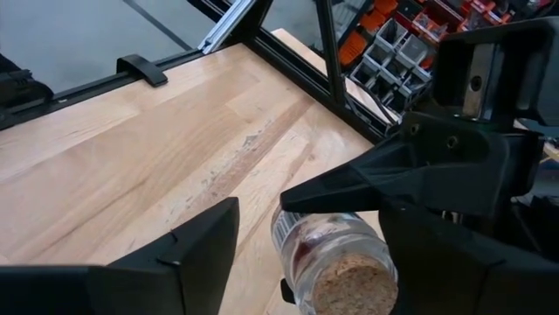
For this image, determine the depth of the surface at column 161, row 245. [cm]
6.6 centimeters.
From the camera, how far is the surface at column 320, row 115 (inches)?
20.1 inches.
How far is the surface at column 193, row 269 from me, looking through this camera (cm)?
6.6 centimeters.
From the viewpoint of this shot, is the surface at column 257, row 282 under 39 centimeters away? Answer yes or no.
Yes.
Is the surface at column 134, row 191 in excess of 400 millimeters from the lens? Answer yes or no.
No.
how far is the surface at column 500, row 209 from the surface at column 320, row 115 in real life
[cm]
40.9 centimeters.
